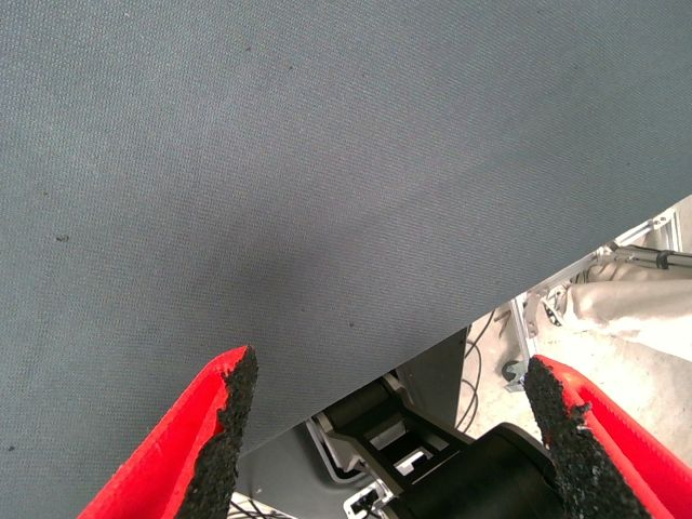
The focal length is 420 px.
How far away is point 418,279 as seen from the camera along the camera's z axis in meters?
0.16

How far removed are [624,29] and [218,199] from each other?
0.603ft

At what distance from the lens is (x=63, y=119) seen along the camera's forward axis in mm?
111

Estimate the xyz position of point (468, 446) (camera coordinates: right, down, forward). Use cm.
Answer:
(13.0, 20.6, 47.3)

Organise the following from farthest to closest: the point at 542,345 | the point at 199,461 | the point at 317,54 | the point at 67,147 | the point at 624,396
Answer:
1. the point at 624,396
2. the point at 542,345
3. the point at 317,54
4. the point at 67,147
5. the point at 199,461

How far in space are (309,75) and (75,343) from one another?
0.350 feet

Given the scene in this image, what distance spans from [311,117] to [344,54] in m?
0.02

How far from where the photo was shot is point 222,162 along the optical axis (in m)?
0.13

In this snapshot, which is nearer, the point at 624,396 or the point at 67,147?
the point at 67,147

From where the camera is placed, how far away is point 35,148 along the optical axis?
110 mm

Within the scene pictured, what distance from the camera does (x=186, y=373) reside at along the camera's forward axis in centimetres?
13.2

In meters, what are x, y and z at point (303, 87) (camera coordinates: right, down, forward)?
(-0.016, -0.056, 0.133)

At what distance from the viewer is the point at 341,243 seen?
14.5 cm

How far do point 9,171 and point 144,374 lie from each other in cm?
6.6

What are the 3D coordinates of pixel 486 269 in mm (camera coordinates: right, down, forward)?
(53, 2, 169)

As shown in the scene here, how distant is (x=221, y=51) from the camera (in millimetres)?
123

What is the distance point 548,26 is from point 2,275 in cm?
20.3

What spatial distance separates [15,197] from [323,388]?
108 mm

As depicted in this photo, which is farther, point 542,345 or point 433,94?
point 542,345

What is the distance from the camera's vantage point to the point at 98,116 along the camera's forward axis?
0.374 feet

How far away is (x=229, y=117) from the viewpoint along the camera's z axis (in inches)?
4.97

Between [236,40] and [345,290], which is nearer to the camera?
[236,40]

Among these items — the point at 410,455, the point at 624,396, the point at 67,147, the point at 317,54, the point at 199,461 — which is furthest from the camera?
the point at 624,396
